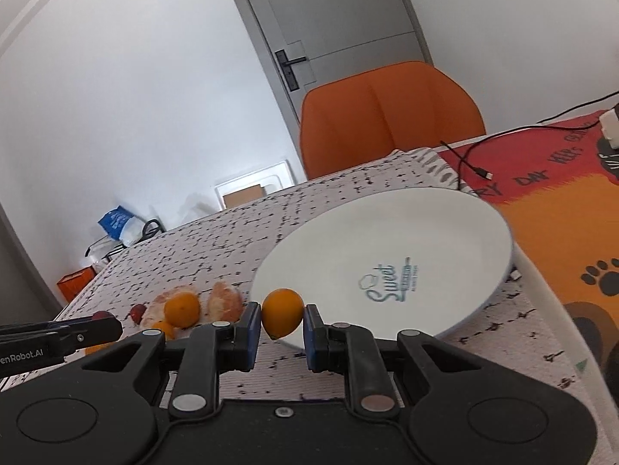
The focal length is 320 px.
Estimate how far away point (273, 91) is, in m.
1.614
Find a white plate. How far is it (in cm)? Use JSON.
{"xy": [447, 242], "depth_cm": 24.8}
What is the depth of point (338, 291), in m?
0.263
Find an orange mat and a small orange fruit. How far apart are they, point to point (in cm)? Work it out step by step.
Orange mat: at (554, 224), depth: about 22.3 cm
Small orange fruit: at (282, 313), depth: about 13.0 cm
Difference across the image: about 25.8 cm
Depth difference = 22.3 - 13.0 = 9.3 cm
Distance = sqrt(difference across the image^2 + depth difference^2) = sqrt(25.8^2 + 9.3^2) = 27.4 cm
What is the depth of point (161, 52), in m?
1.559
